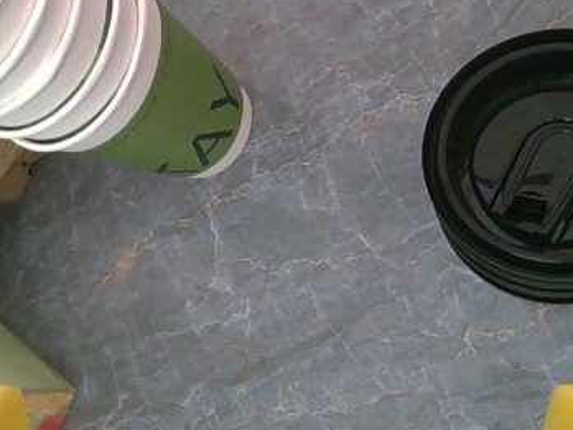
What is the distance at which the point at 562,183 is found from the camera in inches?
8.96

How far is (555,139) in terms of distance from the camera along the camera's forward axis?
0.23m

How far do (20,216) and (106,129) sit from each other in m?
0.19

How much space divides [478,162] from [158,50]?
0.13m

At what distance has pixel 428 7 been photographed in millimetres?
311

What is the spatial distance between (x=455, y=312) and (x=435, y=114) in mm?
92

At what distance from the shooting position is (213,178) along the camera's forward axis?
0.35 meters

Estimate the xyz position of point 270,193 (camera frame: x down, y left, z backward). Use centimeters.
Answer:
(-1.1, 0.8, -33.2)

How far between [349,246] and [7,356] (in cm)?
20.0

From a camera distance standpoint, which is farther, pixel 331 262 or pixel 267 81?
pixel 267 81

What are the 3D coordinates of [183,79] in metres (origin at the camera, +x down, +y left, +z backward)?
(-0.059, 0.045, -0.277)

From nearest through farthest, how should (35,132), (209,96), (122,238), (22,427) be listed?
(22,427), (35,132), (209,96), (122,238)

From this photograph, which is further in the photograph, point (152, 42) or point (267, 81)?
point (267, 81)

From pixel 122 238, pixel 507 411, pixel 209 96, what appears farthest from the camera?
pixel 122 238

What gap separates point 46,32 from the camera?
20.5cm

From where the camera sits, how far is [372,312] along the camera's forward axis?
0.30 meters

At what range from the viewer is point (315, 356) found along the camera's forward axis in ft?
1.00

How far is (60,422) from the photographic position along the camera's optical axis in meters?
0.36

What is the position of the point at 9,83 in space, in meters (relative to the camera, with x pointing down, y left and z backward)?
(-0.043, 0.091, -0.208)

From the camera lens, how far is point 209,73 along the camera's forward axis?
0.30 metres

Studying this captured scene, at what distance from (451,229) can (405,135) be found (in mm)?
87

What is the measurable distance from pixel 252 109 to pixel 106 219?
0.364 feet
